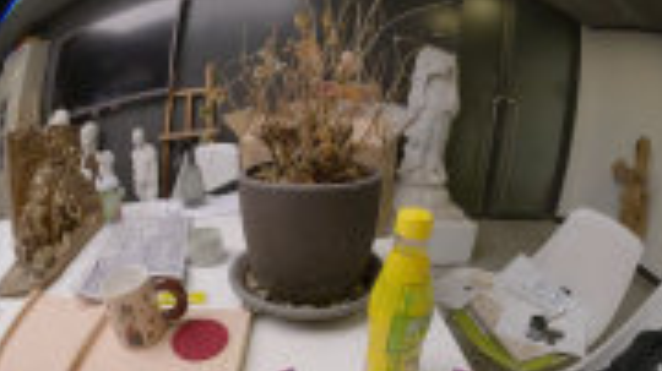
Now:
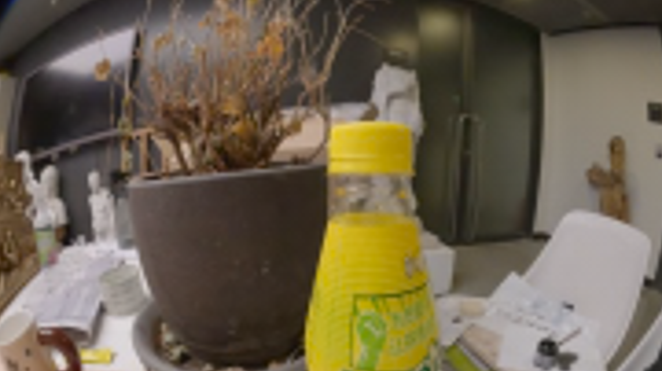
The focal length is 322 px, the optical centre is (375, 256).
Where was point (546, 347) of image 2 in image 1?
[537, 321]
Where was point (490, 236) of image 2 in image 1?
[514, 214]
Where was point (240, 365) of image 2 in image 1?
[311, 303]
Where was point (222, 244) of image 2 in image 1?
[317, 228]
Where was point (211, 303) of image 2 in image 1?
[303, 262]
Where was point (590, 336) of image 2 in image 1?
[580, 320]
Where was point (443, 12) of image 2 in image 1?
out of view
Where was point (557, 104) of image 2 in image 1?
[591, 96]
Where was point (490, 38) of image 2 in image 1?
[532, 25]
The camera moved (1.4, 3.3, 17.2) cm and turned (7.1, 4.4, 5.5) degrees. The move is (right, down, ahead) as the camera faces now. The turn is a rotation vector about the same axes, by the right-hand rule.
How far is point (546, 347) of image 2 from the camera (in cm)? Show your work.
Match in image 1: (537, 321)
Lens distortion: too large to triangulate
Depth by eye ≈ 69.0 cm
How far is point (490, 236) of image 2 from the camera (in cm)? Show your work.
Match in image 1: (514, 214)
Lens distortion: too large to triangulate
Depth by eye ≈ 341.0 cm
